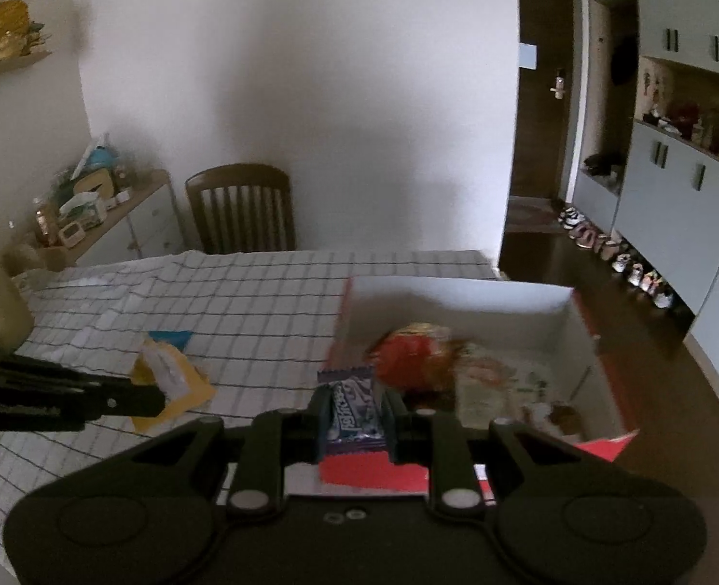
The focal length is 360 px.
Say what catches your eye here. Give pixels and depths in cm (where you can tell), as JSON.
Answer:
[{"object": "floor", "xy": [602, 285], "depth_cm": 181.0}, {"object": "yellow packet", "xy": [171, 384]}, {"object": "wooden chair", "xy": [241, 207], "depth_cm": 125.0}, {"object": "purple wrapped candy bar", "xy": [350, 406], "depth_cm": 12.7}, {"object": "red box", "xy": [461, 292], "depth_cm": 40.7}]

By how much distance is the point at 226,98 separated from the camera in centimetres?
104.0

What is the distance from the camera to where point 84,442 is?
33.6 centimetres

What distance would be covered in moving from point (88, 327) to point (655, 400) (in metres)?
1.927

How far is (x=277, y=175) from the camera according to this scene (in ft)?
3.628

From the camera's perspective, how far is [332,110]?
1076 mm

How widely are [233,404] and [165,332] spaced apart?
0.508ft

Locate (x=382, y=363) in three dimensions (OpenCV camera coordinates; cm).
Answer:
(2.2, 6.7, 33.8)

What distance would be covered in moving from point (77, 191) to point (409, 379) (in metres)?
1.174

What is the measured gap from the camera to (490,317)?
419 millimetres

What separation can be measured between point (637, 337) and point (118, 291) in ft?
6.887

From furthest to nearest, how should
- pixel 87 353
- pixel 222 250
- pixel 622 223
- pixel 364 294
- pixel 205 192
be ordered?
pixel 622 223
pixel 222 250
pixel 205 192
pixel 87 353
pixel 364 294

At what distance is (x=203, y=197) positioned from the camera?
1.244 metres

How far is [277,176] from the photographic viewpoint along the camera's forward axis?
110.6 centimetres

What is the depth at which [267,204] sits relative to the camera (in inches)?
47.35

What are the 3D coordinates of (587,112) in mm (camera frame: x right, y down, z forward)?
(1759, -1424, 2121)

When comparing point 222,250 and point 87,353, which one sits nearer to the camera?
point 87,353

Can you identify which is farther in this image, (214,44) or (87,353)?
(214,44)
